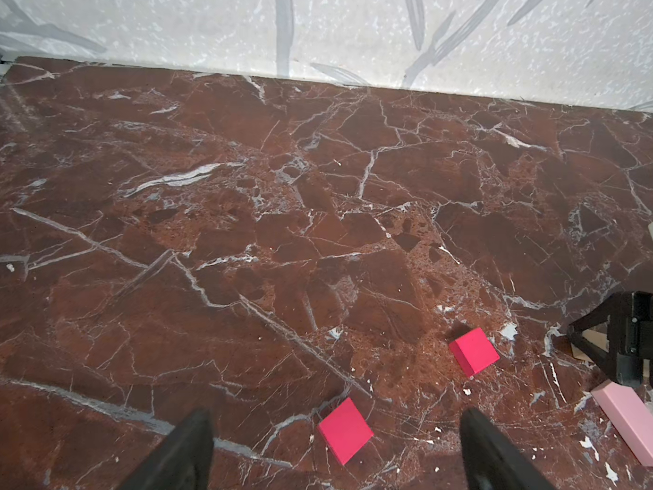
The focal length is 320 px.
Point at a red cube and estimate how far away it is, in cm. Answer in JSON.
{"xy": [346, 432], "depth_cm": 23.3}
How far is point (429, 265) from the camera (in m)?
0.339
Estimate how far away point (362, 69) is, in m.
0.508
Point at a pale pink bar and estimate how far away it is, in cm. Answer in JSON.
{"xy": [651, 445], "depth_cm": 26.4}
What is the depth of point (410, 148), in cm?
43.1
